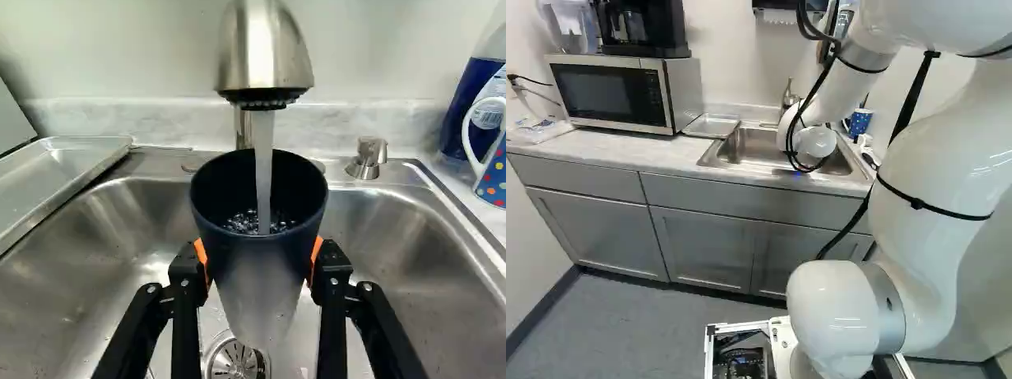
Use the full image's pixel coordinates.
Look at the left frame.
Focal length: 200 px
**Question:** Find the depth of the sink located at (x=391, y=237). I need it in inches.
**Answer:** approximately 12.1 inches

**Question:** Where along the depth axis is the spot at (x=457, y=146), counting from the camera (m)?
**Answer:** approximately 0.297 meters

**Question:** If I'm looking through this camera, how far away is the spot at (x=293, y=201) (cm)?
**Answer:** approximately 13.4 centimeters

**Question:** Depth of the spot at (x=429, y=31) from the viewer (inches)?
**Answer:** approximately 11.8 inches

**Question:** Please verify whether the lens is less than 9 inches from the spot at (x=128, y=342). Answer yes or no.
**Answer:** yes

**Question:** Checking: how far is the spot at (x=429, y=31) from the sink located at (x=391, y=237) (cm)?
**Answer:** approximately 33.2 centimeters

